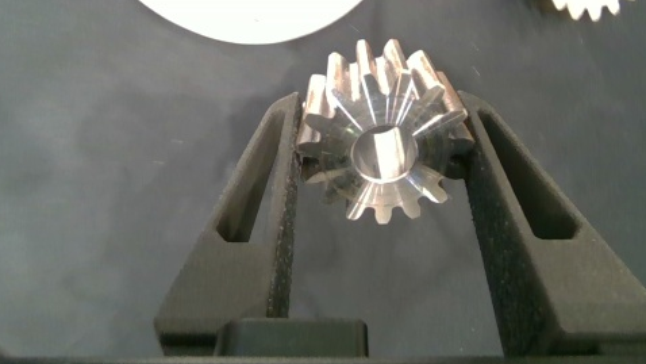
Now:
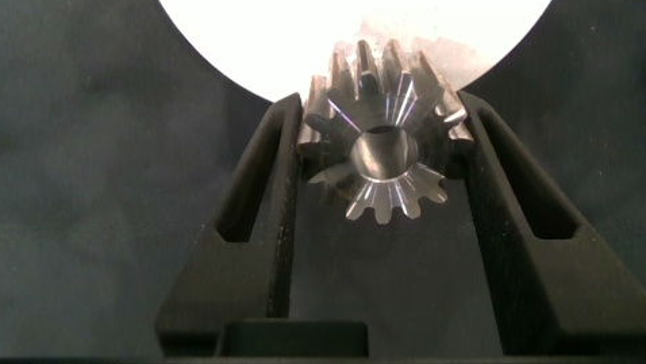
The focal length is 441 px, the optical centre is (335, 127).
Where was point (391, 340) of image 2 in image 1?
[337, 254]
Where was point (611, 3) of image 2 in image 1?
out of view
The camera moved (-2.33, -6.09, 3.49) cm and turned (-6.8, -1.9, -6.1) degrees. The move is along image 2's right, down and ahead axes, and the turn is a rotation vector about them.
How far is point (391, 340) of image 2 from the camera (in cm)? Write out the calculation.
Match in image 1: (337, 254)
Lens distortion: small
Without the rotation = (337, 254) rotated by (6.8, 1.9, 6.1) degrees = (341, 199)
Shift in y = 199 - 340 = -141 px
Pixels from centre = 199 - 127 = 72 px
Depth = (focal length · move down - pixels from centre · move ahead) / shift = (441 · (-6.09) - 72 · 3.49) / (-141) = (-2685.69 - 251.28) / (-141) = -2936.97 / (-141) = 20.8 cm
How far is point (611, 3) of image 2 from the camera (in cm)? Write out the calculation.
Match in image 1: out of view, so can't triangulate
Estimated depth ≈ 14.0 cm
